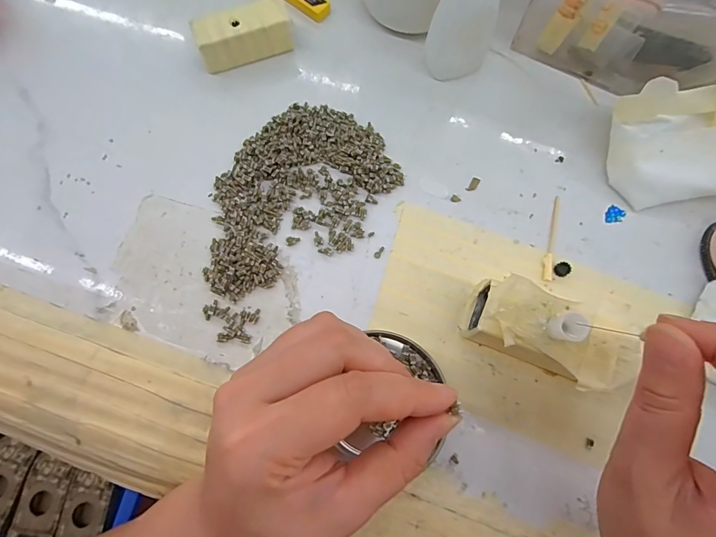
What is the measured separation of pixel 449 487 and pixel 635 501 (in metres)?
0.096

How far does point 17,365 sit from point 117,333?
0.053 m

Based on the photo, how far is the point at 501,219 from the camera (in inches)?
10.25

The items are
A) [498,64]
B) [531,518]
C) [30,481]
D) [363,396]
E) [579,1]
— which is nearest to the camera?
[363,396]

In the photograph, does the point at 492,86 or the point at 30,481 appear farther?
the point at 30,481

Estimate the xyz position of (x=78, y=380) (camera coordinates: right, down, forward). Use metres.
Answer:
(-0.155, 0.062, 0.222)

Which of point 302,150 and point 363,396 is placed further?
point 302,150

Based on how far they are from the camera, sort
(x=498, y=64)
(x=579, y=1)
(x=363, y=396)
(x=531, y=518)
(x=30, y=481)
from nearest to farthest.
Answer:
(x=363, y=396)
(x=531, y=518)
(x=579, y=1)
(x=498, y=64)
(x=30, y=481)

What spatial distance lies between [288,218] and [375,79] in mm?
125

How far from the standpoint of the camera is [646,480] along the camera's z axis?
0.141 meters

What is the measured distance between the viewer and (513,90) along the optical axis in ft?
0.937

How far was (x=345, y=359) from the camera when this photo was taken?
15.0 cm

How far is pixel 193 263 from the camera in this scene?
0.819ft

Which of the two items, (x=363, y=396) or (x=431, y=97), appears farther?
(x=431, y=97)

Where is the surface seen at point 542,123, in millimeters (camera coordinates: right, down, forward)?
(129, -102, 280)

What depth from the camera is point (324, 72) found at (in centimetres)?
29.1

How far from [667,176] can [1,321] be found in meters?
0.417

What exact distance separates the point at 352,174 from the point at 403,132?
5.0 cm

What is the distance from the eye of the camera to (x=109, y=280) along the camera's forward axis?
0.808 feet

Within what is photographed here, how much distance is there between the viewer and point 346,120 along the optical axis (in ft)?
0.905

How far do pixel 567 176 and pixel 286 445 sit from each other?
0.247 metres

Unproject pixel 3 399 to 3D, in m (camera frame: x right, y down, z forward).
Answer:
(-0.197, 0.073, 0.222)

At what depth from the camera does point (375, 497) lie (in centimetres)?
15.0
